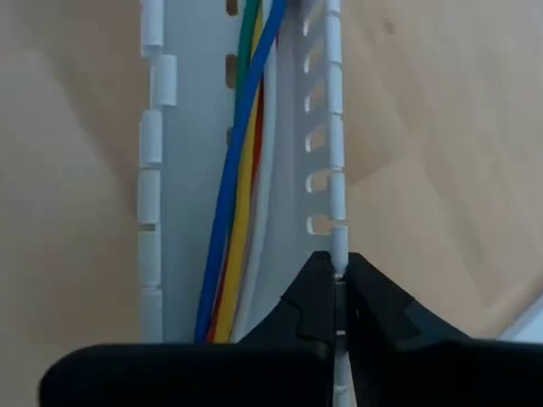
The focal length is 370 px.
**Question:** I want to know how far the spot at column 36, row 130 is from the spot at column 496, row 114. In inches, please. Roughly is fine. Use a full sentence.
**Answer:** Measured point to point, the spot at column 36, row 130 and the spot at column 496, row 114 are 10 inches apart.

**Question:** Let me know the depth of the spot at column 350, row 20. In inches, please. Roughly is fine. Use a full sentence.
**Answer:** The spot at column 350, row 20 has a depth from the camera of 8 inches.

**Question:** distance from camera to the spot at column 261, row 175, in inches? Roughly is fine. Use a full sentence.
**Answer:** The camera is separated from the spot at column 261, row 175 by 5 inches.

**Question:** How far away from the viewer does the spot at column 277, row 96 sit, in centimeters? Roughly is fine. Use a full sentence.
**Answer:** The spot at column 277, row 96 lies at roughly 14 centimeters from the camera.

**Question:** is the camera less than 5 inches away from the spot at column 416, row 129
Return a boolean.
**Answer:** false

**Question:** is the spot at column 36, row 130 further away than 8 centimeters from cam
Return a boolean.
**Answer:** true

